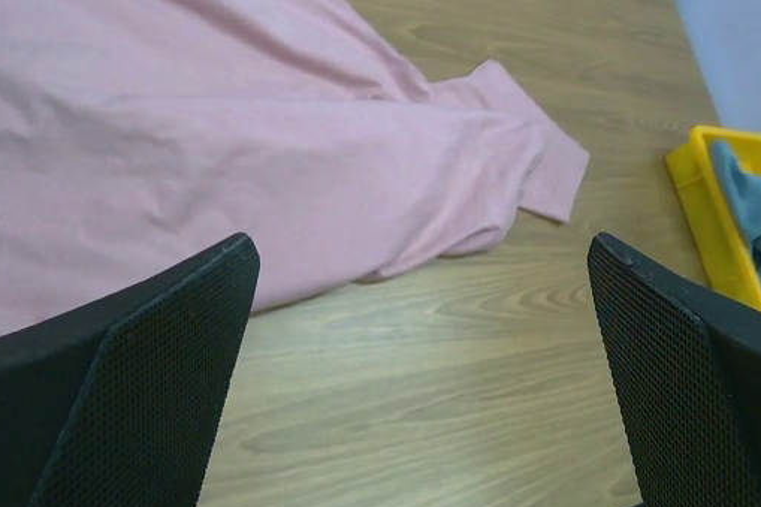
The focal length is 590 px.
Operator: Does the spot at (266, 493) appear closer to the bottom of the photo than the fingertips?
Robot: Yes.
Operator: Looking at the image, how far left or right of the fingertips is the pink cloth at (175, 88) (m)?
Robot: From here, 0.190 m left.
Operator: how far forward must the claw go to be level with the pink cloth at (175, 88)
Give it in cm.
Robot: Roughly 24.2 cm.
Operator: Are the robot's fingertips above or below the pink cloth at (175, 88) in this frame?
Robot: In the frame, the robot's fingertips are below the pink cloth at (175, 88).
